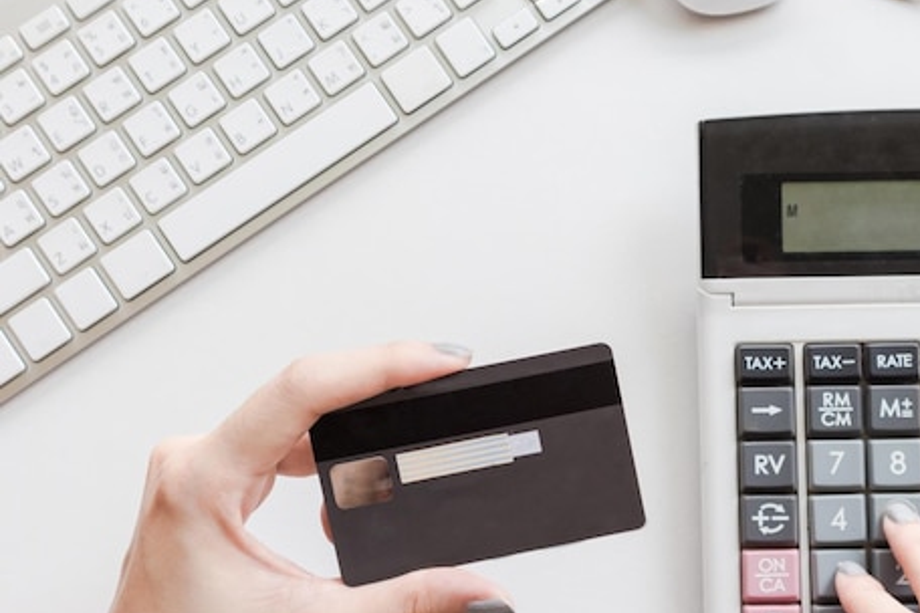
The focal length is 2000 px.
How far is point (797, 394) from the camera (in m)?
0.633
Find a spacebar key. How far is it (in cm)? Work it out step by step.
Location: (277, 172)
Endpoints: (170, 240), (384, 101)
Apparent size = √((384 - 170)² + (240 - 101)²) = 255 px
True size ≈ 8.5 cm
Depth = focal length × true size / apparent size = 2000 × 8.5 / 255 = 66.7 cm
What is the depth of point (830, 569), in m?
0.627
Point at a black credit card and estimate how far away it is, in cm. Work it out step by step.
Location: (481, 466)
Endpoints: (327, 503), (626, 430)
Apparent size = √((626 - 327)² + (503 - 430)²) = 308 px
True size ≈ 9.1 cm
Depth = focal length × true size / apparent size = 2000 × 9.1 / 308 = 59.1 cm
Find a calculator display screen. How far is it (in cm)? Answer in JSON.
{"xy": [918, 216], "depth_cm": 63.9}
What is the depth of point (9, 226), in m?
0.665
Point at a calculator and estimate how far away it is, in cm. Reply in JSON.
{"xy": [916, 370], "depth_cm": 63.4}
